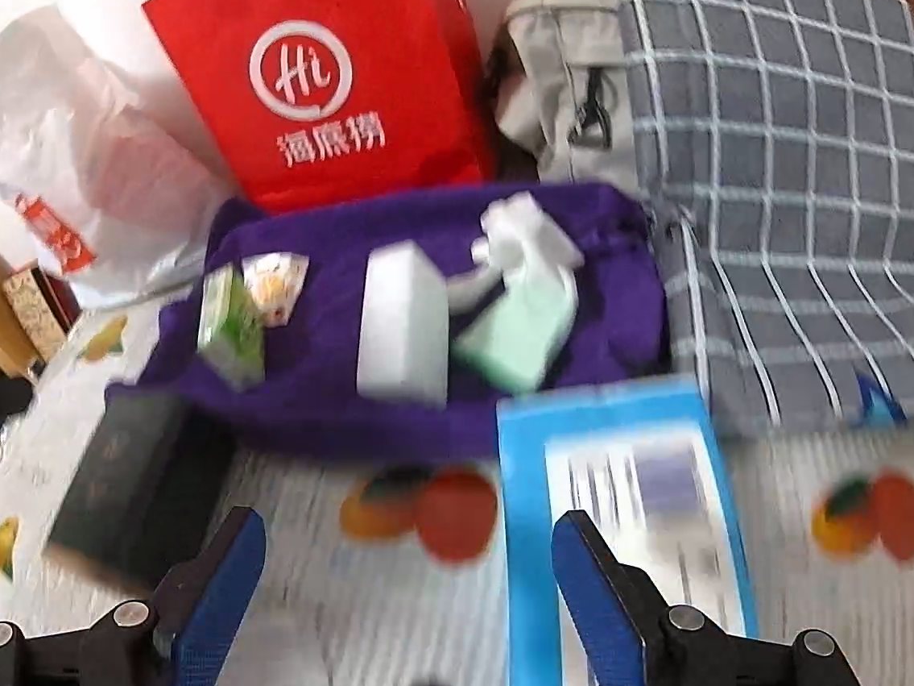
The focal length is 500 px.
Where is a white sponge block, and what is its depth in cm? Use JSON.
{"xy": [399, 330], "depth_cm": 24.7}
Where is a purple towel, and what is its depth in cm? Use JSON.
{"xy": [607, 289], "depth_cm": 26.4}
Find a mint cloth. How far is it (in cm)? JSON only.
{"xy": [520, 330], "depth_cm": 26.2}
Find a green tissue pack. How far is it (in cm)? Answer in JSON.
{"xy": [230, 322], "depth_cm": 31.2}
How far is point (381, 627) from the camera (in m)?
0.217
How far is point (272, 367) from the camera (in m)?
0.342
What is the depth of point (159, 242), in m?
0.415
